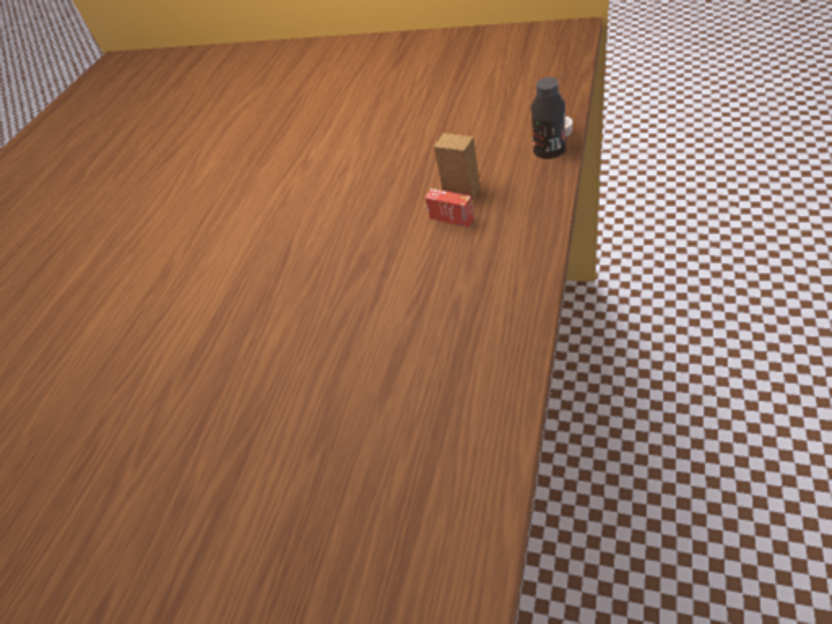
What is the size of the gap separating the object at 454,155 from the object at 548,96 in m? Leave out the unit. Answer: 0.102
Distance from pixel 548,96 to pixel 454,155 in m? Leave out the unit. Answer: 0.154
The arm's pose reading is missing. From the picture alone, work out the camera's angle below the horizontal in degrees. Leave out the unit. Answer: 48
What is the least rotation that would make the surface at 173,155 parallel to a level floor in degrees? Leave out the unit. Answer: 0
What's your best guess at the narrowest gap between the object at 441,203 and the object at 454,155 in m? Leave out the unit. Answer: 0.032
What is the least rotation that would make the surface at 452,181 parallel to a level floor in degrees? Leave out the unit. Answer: 90
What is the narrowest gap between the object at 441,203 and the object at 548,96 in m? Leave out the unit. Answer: 0.154
